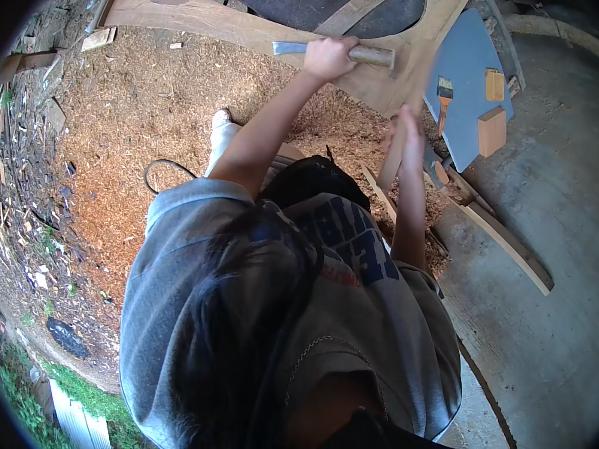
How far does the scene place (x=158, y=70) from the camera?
0.81 meters

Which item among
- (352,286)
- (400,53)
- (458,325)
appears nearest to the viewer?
(352,286)

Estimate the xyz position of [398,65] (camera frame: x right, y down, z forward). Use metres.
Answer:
(0.203, -0.341, 0.367)

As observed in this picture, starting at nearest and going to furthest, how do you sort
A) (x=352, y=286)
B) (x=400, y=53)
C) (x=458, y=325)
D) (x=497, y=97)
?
(x=352, y=286), (x=400, y=53), (x=497, y=97), (x=458, y=325)

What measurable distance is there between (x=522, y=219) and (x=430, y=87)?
65.8 centimetres

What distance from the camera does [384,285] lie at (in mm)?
216

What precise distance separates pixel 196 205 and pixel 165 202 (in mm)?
41

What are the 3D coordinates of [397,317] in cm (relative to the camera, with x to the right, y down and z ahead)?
(9.6, 9.1, 19.7)

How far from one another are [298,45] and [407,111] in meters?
0.22

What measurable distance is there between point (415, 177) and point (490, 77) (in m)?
0.56

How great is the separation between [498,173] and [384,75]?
0.83m

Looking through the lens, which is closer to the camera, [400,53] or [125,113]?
[400,53]

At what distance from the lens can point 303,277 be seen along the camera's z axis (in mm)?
166

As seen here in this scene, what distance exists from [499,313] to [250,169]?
3.032 ft

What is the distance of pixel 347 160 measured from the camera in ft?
3.43

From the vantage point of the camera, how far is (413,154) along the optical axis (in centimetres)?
31.5

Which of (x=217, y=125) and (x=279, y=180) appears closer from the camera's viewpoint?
(x=279, y=180)

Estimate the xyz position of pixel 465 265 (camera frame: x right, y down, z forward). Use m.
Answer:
(0.678, 0.168, 0.753)

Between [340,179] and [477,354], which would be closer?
[340,179]

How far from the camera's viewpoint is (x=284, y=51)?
12.83 inches

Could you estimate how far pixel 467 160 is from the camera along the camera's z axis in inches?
24.32

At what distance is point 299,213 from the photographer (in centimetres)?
31.1

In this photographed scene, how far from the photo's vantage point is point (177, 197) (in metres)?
0.20
